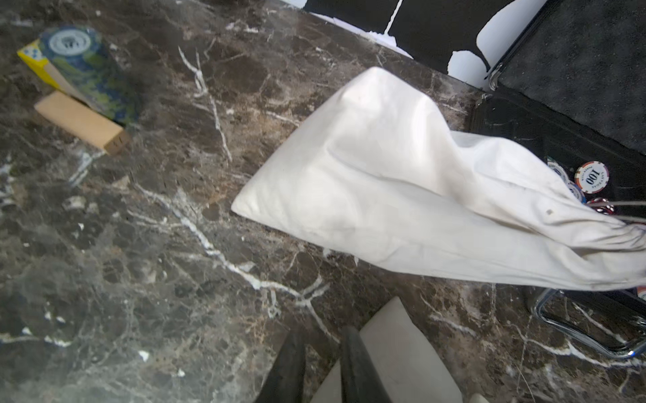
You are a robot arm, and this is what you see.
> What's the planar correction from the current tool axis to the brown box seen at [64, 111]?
Left 23.9 cm, up 6.9 cm.
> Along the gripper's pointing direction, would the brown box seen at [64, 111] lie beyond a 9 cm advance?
Yes.
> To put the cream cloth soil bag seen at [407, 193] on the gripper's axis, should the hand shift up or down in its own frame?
Up.
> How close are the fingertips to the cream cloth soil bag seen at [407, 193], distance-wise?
9.6 cm.
